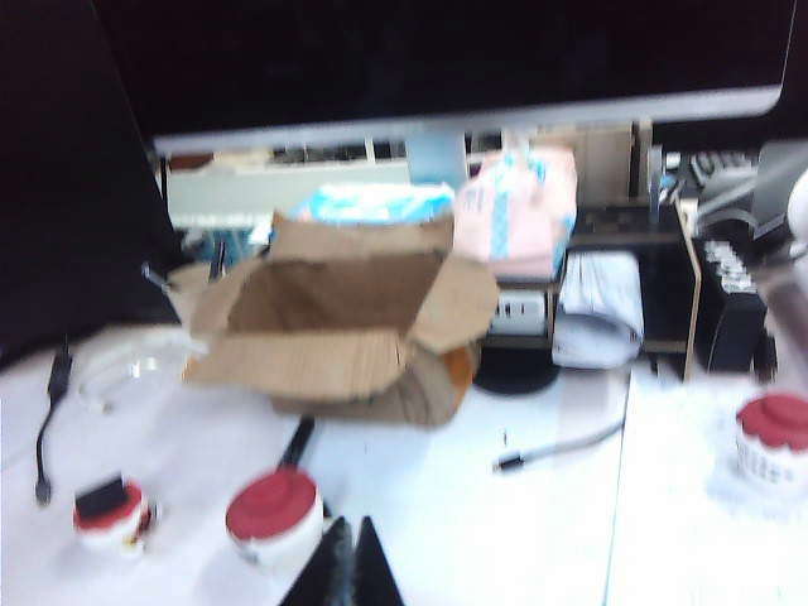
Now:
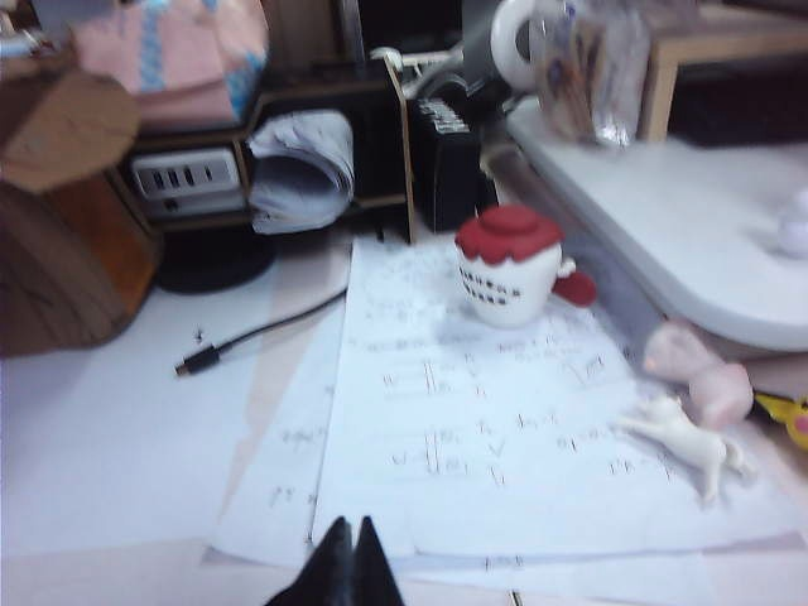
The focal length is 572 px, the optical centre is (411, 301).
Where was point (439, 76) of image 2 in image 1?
[725, 209]
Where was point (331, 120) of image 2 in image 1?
[625, 270]
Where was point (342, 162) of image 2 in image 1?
[636, 321]
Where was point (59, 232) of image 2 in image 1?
[432, 360]
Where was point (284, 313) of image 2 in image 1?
[571, 433]
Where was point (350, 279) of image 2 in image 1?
[627, 413]
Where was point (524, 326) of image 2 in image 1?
[790, 500]
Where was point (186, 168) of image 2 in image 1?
[507, 305]
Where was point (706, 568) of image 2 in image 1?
out of view
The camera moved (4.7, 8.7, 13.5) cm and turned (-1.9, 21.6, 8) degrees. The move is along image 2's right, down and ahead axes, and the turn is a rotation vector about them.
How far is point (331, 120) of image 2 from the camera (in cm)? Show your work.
Match in image 1: (625, 270)
Lens distortion: small
Corrected for the turn = (625, 270) rotated by (1.9, -21.6, -8) degrees = (394, 240)
Parallax in y = 240 − 120 = 120 px
Pixels from centre = 240 − 301 = -61 px
Depth = (focal length × move down − pixels from centre × move ahead) ÷ parallax = (572 × 8.7 − (-61) × 13.5) ÷ 120 = (4976.4 − (-823.5)) ÷ 120 = 5799.9 ÷ 120 = 48.3 cm
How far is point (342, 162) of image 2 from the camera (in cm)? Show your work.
Match in image 1: (636, 321)
Lens distortion: small
Corrected for the turn = (636, 321) rotated by (1.9, -21.6, -8) degrees = (410, 286)
Parallax in y = 286 − 162 = 124 px
Pixels from centre = 286 − 301 = -15 px
Depth = (focal length × move down − pixels from centre × move ahead) ÷ parallax = (572 × 8.7 − (-15) × 13.5) ÷ 124 = (4976.4 − (-202.5)) ÷ 124 = 5178.9 ÷ 124 = 41.8 cm
